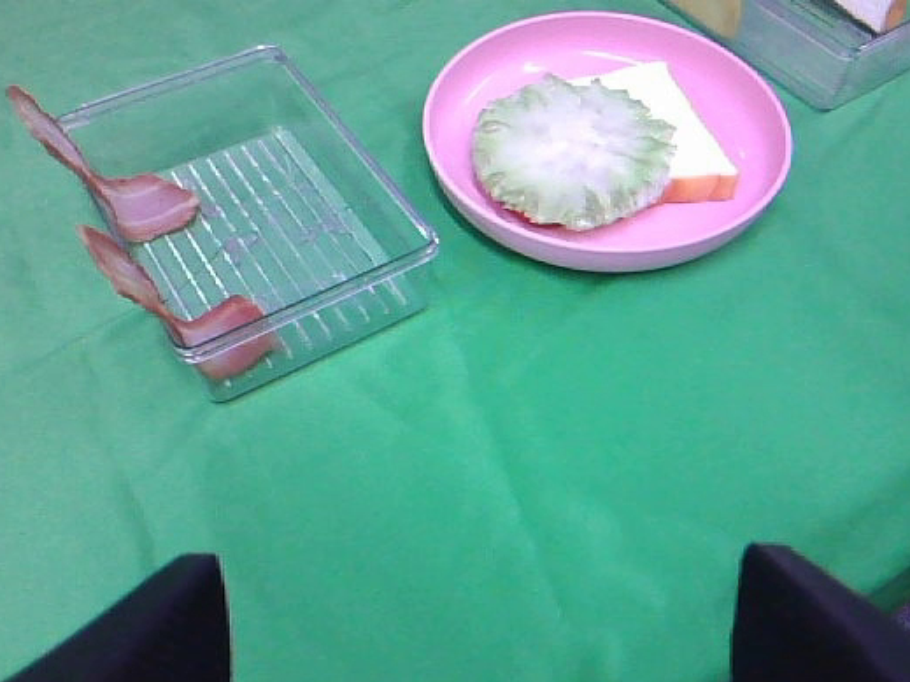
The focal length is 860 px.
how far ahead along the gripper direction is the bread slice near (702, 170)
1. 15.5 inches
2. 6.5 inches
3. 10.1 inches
1
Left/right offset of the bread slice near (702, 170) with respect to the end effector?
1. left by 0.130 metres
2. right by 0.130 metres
2
